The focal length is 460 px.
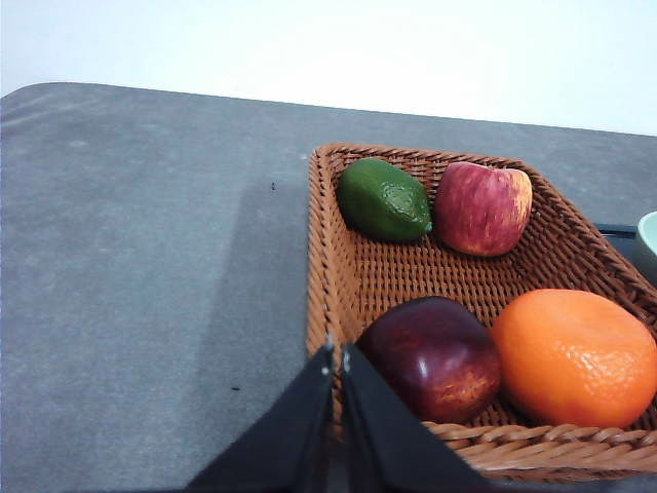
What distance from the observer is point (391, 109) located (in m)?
0.721

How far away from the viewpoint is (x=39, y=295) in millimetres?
299

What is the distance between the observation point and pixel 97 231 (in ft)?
1.197

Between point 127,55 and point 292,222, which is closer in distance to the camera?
point 292,222

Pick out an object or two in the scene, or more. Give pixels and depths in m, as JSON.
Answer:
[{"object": "orange", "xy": [575, 354], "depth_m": 0.209}, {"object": "basket", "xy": [327, 257], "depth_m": 0.254}, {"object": "dark red fruit", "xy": [431, 354], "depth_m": 0.198}, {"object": "red-yellow apple", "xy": [484, 207], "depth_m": 0.332}]

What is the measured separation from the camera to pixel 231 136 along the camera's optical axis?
568 mm

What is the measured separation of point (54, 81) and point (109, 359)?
0.577 m

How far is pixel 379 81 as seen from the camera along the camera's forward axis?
69.7cm

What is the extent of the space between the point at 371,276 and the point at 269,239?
97 millimetres

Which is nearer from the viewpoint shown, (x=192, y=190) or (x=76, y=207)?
(x=76, y=207)

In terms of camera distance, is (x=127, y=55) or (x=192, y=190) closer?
(x=192, y=190)

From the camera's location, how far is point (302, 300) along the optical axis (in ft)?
1.056

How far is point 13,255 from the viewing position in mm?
330

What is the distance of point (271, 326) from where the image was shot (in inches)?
11.74

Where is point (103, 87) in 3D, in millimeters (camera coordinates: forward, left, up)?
(670, 341, 226)

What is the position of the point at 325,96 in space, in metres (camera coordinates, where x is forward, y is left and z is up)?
(0.703, 0.024, 0.226)

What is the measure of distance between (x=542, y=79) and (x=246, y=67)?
441 mm

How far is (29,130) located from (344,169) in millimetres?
375
